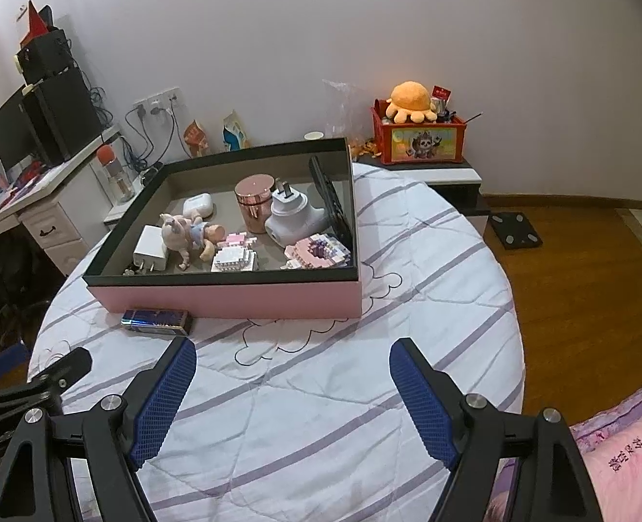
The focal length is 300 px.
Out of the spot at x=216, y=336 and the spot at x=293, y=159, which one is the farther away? The spot at x=293, y=159
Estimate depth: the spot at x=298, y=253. ~10.6 in
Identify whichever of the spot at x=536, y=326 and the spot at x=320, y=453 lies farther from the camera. The spot at x=536, y=326
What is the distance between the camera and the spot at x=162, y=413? ~3.0 in
